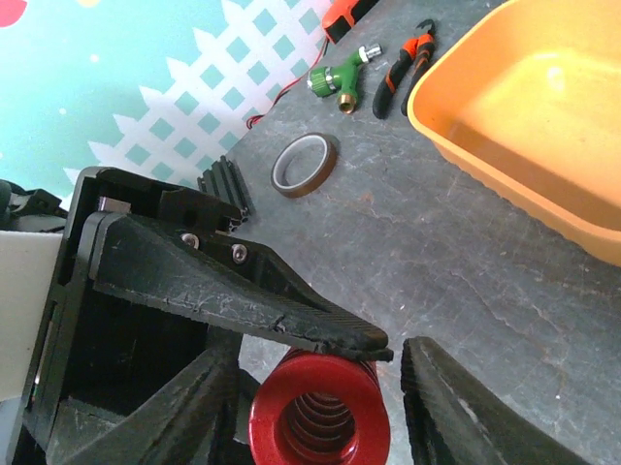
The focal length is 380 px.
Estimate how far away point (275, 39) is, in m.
0.599
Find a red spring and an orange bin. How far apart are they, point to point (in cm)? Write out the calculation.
Red spring: pixel (317, 412), depth: about 9.3 cm
Orange bin: pixel (518, 106), depth: about 34.1 cm
Difference across the image: about 24.8 cm
Depth difference = 34.1 - 9.3 = 24.8 cm
Distance = sqrt(difference across the image^2 + depth difference^2) = sqrt(24.8^2 + 24.8^2) = 35.1 cm
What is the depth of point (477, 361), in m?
0.266
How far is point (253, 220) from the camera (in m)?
0.492
